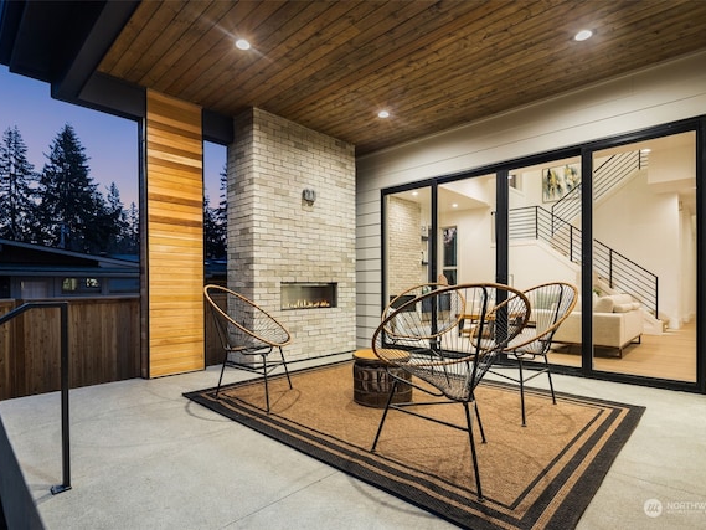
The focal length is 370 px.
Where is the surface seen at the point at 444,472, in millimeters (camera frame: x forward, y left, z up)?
(1836, -447, -1015)

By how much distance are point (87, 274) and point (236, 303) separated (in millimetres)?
3158

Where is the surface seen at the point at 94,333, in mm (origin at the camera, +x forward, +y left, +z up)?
(3606, 2585, -682)

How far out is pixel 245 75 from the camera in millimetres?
3524

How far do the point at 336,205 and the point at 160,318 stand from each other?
2.67 metres

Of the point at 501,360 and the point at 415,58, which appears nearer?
the point at 415,58

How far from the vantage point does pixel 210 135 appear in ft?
14.0

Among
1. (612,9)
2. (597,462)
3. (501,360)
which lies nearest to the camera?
(597,462)

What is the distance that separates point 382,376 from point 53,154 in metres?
6.06

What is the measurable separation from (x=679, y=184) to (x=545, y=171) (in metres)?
3.27

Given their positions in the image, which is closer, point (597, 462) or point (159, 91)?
point (597, 462)

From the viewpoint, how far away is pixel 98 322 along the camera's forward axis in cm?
362

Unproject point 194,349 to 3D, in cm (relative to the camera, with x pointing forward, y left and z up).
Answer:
(398, 174, -92)

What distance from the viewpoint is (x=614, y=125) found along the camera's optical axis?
12.1 feet

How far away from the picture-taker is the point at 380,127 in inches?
191

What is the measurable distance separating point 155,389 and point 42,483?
1.59m

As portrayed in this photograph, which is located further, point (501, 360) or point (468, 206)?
point (468, 206)

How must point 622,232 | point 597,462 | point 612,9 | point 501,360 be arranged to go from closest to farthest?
point 597,462 → point 612,9 → point 501,360 → point 622,232

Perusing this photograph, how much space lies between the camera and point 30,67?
3.13 metres

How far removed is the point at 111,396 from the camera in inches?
120

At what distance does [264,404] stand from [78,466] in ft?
4.02

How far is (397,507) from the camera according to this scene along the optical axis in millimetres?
1557

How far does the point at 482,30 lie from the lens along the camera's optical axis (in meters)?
2.97
